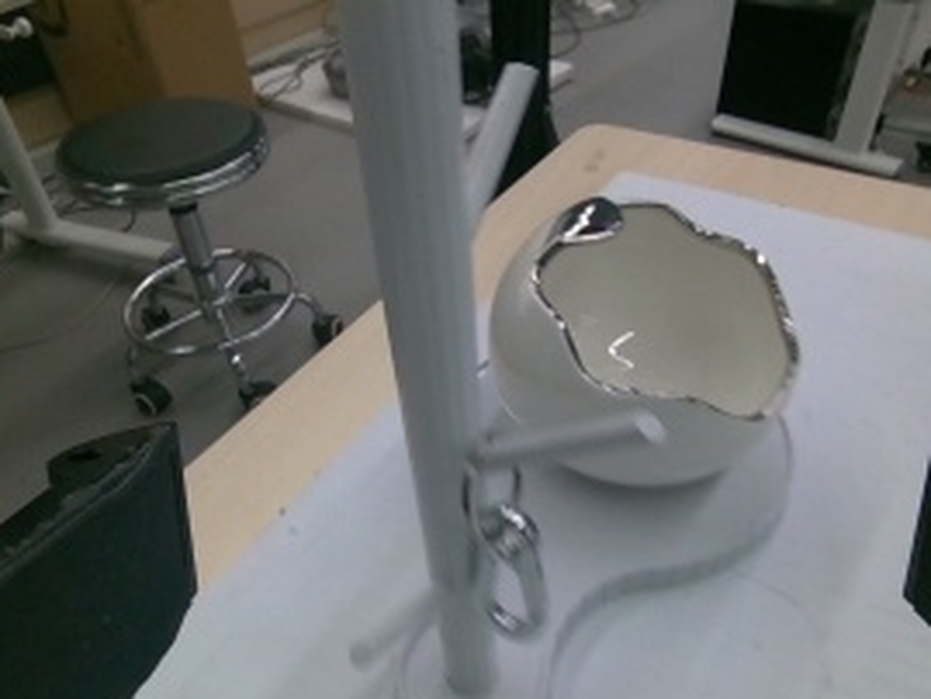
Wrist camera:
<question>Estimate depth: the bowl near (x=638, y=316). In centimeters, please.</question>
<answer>Maybe 35.9cm.</answer>
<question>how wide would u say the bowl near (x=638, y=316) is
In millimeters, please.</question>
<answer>123mm</answer>
